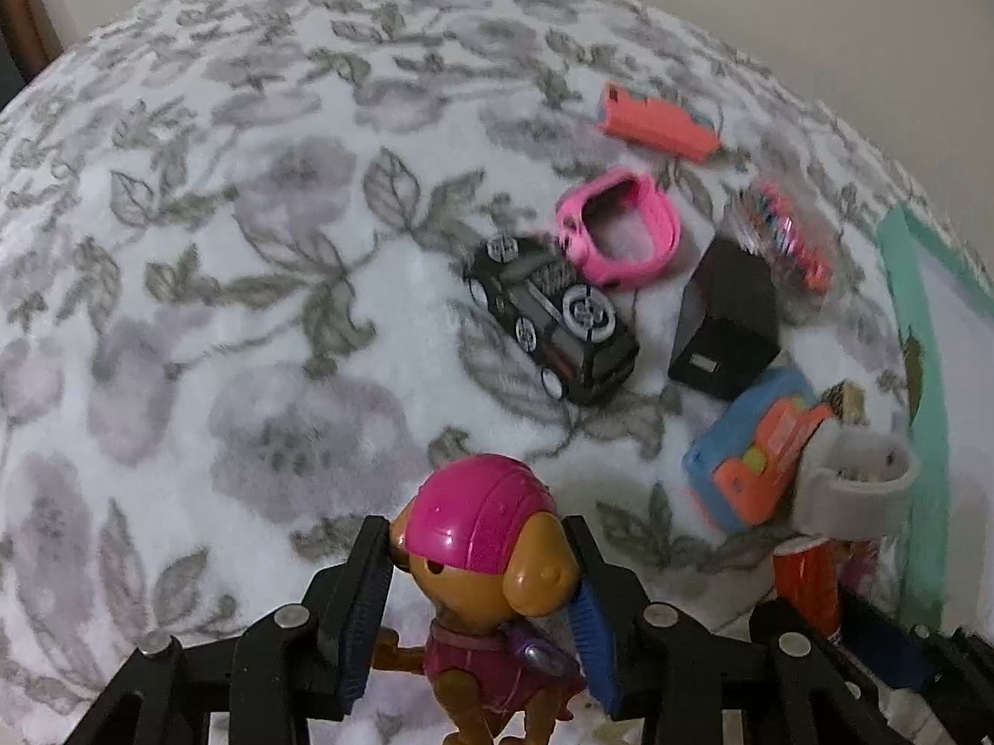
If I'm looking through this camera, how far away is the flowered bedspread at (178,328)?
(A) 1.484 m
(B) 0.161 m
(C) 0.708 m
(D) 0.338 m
(B)

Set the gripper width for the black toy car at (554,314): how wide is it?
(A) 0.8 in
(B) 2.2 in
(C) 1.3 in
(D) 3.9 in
(C)

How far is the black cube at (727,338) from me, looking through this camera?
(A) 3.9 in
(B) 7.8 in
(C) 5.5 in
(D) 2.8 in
(C)

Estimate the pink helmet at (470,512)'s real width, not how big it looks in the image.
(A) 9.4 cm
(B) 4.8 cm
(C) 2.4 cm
(C)

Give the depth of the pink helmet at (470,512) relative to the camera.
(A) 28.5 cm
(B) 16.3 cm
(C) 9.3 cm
(C)

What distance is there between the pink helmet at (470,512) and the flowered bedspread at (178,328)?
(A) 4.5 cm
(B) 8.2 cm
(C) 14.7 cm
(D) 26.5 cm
(C)

